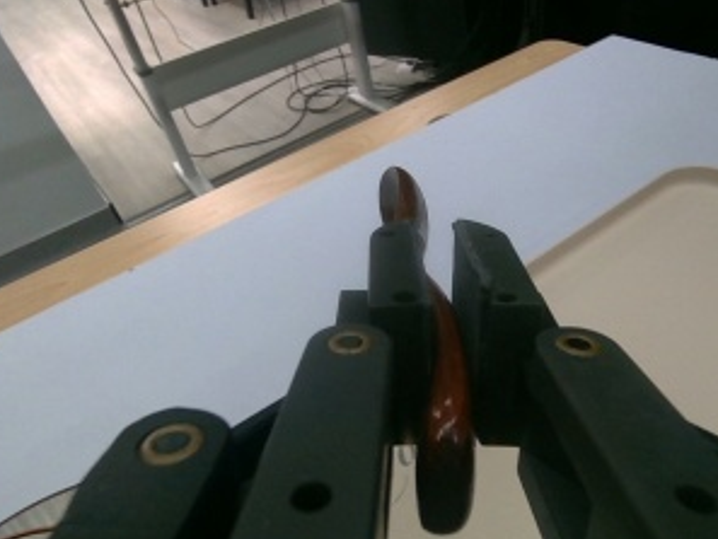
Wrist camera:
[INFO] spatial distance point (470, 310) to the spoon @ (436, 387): 1.5 cm
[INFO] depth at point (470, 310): 9.2 cm
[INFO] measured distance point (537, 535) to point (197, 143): 219.8 cm
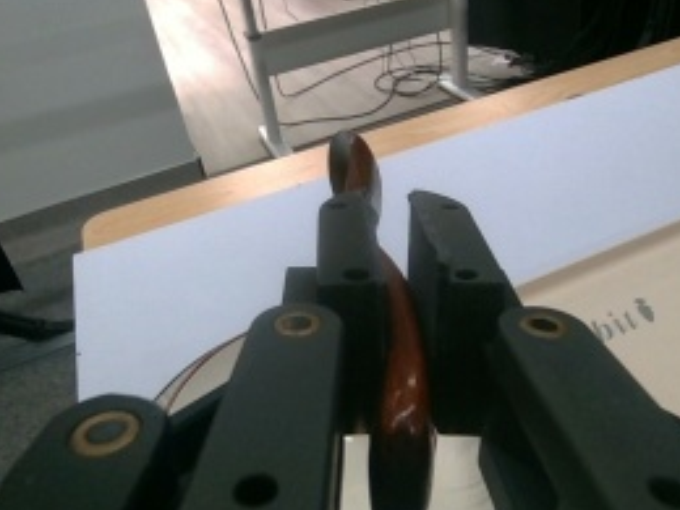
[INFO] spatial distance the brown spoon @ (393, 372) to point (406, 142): 53.5 cm
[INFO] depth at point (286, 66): 191.3 cm
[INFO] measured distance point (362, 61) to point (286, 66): 87.2 cm
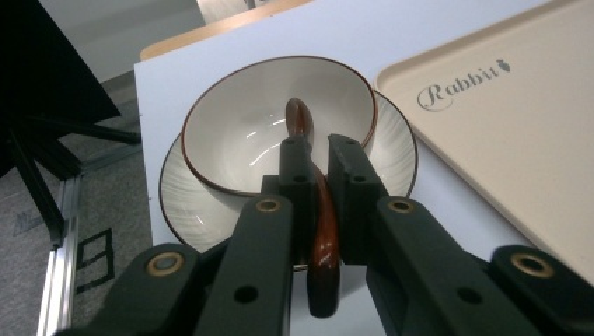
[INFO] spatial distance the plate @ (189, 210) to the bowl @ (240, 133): 6.4 cm
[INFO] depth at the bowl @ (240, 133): 22.1 cm
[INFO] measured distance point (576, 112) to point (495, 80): 6.5 cm
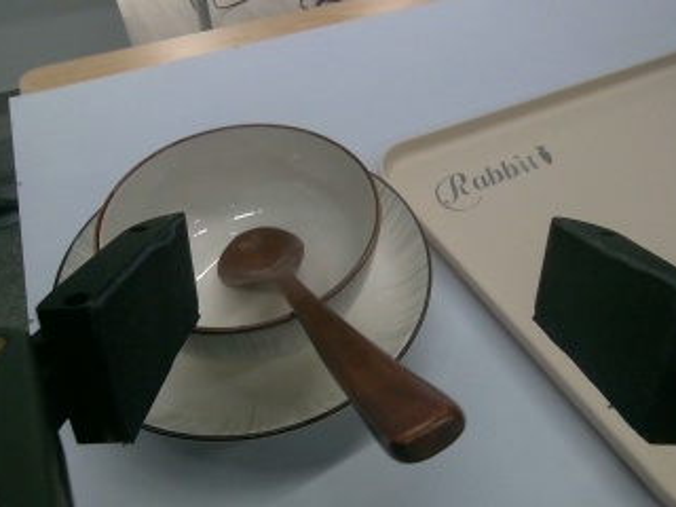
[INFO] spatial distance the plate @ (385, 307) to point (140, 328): 16.1 cm
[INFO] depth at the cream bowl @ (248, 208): 23.7 cm
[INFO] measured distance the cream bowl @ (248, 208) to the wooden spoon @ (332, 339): 13.2 cm
